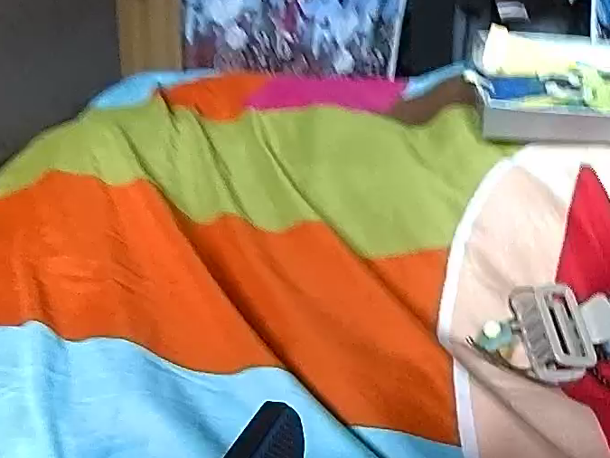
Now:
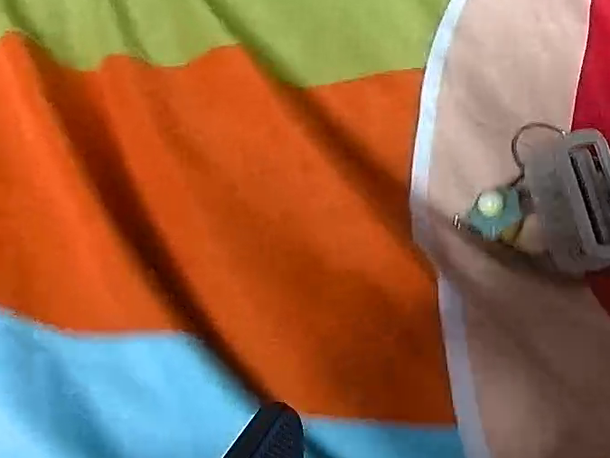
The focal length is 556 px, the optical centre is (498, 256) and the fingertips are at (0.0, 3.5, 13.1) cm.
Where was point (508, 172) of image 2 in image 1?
[505, 315]
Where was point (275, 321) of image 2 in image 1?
[346, 377]
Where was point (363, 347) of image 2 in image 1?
[404, 394]
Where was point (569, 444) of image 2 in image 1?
out of view
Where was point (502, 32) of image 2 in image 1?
[505, 227]
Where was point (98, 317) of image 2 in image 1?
[216, 363]
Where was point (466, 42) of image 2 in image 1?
[480, 233]
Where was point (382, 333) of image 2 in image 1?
[417, 388]
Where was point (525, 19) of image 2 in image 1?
[521, 219]
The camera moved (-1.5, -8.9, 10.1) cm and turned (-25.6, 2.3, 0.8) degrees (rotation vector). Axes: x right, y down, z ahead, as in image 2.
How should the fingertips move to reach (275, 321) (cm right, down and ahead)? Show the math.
In image 1: (346, 377)
Lens distortion: noticeable, but triangulation still works here
Without the rotation = (346, 377) rotated by (25.6, -2.3, -0.8) degrees = (321, 127)
Parallax in y = 127 - 321 = -194 px
Pixels from centre = 127 - 256 = -129 px
Depth = (focal length · move down - pixels from centre · move ahead) / parallax = (556 · (-8.9) - (-129) · 10.1) / (-194) = (-4948.4 - (-1302.9)) / (-194) = -3645.5 / (-194) = 18.8 cm
Right of the camera ≈ -8.1 cm
Down from the camera ≈ 2.4 cm
From the fingertips = (right, down, depth) - fingertips = (-8.1, 2.4, 18.8) - (0.0, 3.5, 13.1) = (-8.1, -1.1, 5.7) cm
If I closed now, would that point be between the fingertips? no
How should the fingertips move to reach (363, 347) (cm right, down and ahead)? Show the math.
In image 1: (404, 394)
Lens distortion: small
Without the rotation = (404, 394) rotated by (25.6, -2.3, -0.8) degrees = (382, 143)
Parallax in y = 143 - 347 = -204 px
Pixels from centre = 143 - 256 = -113 px
Depth = (focal length · move down - pixels from centre · move ahead) / parallax = (556 · (-8.9) - (-113) · 10.1) / (-204) = (-4948.4 - (-1141.3)) / (-204) = -3807.1 / (-204) = 18.7 cm
Right of the camera ≈ -4.7 cm
Down from the camera ≈ 3.1 cm
From the fingertips = (right, down, depth) - fingertips = (-4.7, 3.1, 18.7) - (0.0, 3.5, 13.1) = (-4.7, -0.4, 5.6) cm
If I closed now, would that point be between the fingertips? no
